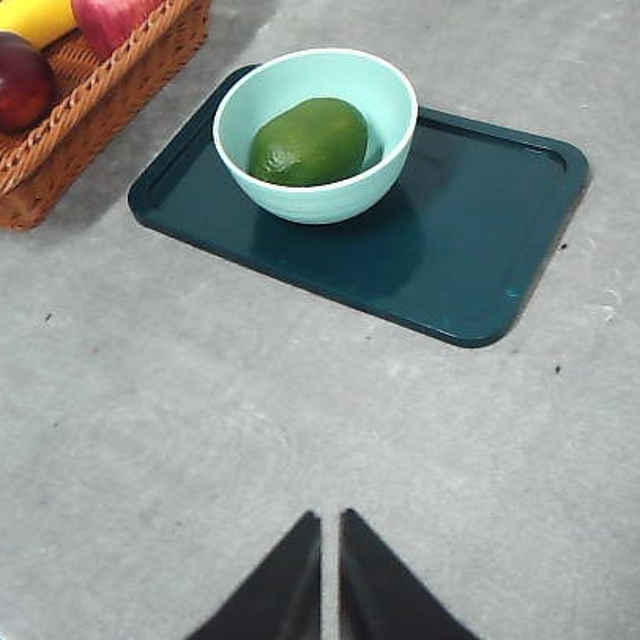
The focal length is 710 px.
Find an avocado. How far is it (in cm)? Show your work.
Position in the image: (311, 145)
Endpoints: (253, 142), (366, 142)
Size in the image = 366 − 253 = 113 px
Physical size ≈ 6.8 cm
Depth = focal length × physical size / size in the image = 710 × 6.8 / 113 = 42.7 cm
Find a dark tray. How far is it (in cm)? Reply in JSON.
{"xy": [445, 259], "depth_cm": 41.9}
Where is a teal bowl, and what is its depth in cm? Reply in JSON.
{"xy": [357, 78], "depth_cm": 43.4}
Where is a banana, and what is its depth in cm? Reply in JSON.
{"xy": [38, 14], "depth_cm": 52.1}
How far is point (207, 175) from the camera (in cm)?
48.0
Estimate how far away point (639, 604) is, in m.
0.31
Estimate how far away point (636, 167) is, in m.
0.44
